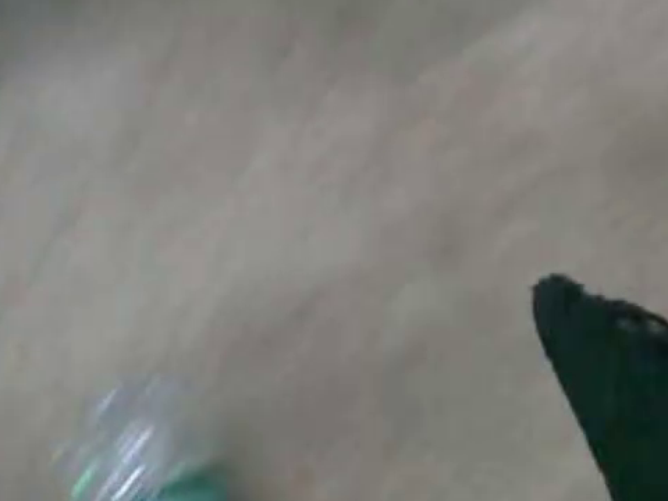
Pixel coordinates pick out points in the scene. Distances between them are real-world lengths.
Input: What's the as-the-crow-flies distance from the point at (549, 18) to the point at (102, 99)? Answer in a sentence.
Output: The real-world distance between the point at (549, 18) and the point at (102, 99) is approximately 210 mm.
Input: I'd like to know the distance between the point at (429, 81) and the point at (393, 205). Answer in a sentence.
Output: The actual distance between the point at (429, 81) and the point at (393, 205) is close to 50 mm.
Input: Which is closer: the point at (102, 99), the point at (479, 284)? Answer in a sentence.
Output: In the depth comparison of the point at (102, 99) and the point at (479, 284), the closer one is the point at (479, 284).
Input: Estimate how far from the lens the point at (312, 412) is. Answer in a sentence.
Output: Measured from the camera, the point at (312, 412) is 268 mm away.
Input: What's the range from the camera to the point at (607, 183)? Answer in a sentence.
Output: The distance from the camera to the point at (607, 183) is 293 mm.
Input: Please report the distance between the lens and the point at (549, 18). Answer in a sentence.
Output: The estimated depth of the point at (549, 18) from the camera is 325 mm.
